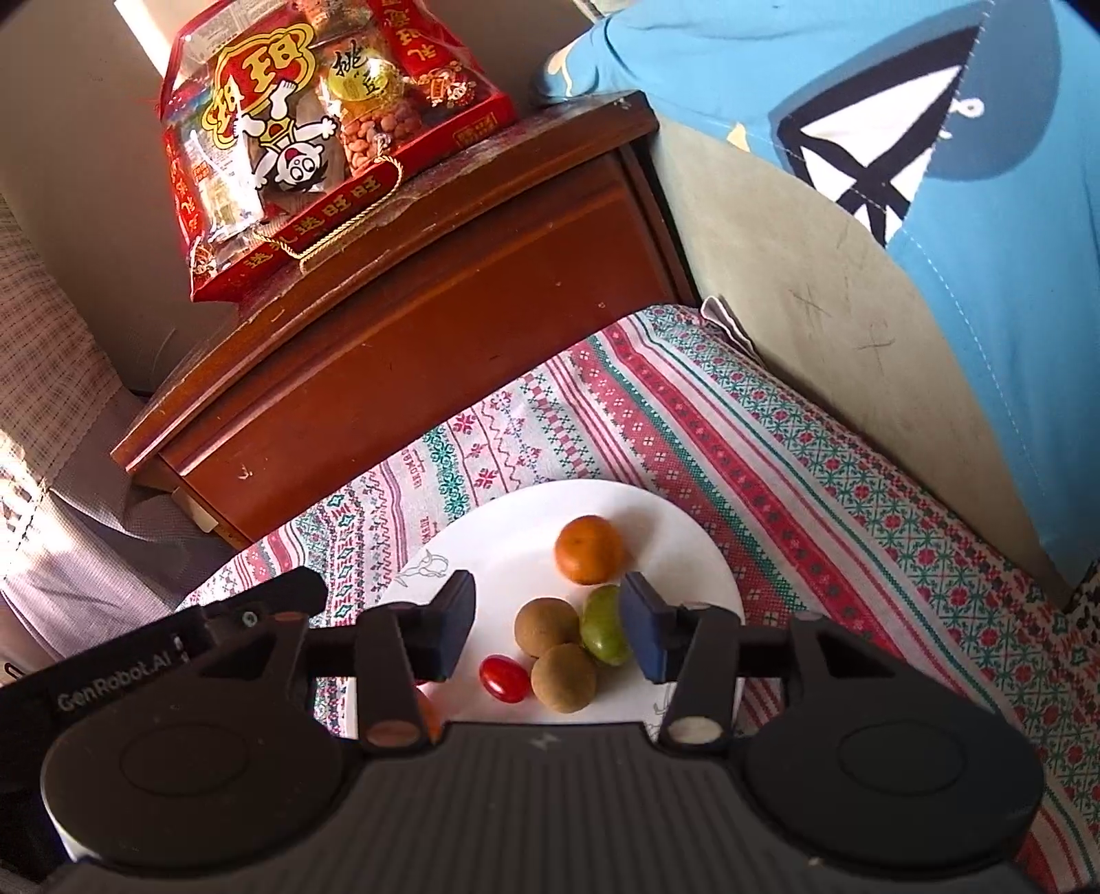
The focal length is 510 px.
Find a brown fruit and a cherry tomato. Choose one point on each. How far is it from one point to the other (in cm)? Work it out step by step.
Brown fruit: pixel (548, 622), depth ≈ 21.2 cm
Cherry tomato: pixel (506, 678), depth ≈ 20.8 cm
Gap in the image plane ≈ 3.1 cm
Depth gap = 21.2 - 20.8 = 0.4 cm
Distance = sqrt(gap in the image plane^2 + depth gap^2) = sqrt(3.1^2 + 0.4^2) = 3.1 cm
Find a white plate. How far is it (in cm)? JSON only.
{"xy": [506, 541], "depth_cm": 27.8}
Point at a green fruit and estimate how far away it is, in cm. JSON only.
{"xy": [601, 631], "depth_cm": 19.4}
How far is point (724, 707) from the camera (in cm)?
6.2
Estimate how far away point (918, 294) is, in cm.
13.2
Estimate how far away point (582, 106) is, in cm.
29.5
